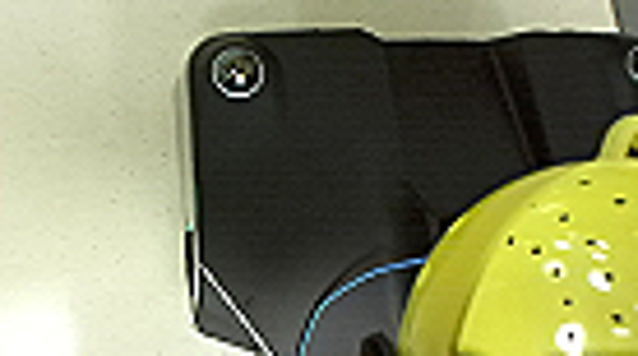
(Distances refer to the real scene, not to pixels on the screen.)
distant one of pixel 510,11, pixel 460,80	pixel 510,11
point-to-point distance pixel 460,80–pixel 510,11	47cm
Euclidean pixel 154,233–pixel 524,122	58cm
camera-to-pixel 524,122 distance	53cm
sensor-to-pixel 210,270 distance	40cm
pixel 154,233 depth (from camera)	70cm
